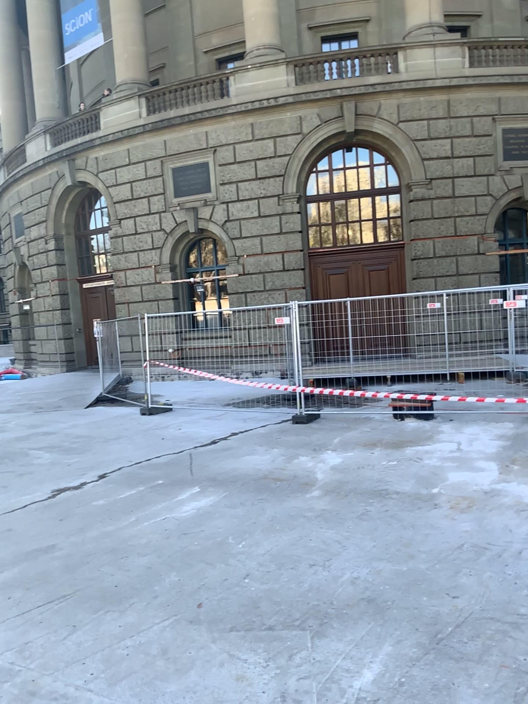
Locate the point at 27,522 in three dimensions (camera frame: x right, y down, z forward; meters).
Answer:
(-1.99, 1.51, 4.93)

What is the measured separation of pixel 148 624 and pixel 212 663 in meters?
0.53

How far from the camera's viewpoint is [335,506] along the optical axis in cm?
495

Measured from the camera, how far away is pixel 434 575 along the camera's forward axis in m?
3.55

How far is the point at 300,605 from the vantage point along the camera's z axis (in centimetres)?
325

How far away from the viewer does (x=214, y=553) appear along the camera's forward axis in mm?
4070

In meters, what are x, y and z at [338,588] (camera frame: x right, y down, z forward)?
(0.44, 1.44, 3.43)

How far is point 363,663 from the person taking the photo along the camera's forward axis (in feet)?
8.81

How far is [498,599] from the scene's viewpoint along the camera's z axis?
3209 millimetres

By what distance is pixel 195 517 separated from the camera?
486 cm

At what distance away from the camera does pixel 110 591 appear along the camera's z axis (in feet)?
11.6

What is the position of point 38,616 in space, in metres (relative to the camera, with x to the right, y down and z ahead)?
(-1.26, 1.53, 3.27)

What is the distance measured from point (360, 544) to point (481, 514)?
3.71 ft

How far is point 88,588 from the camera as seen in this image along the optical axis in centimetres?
358
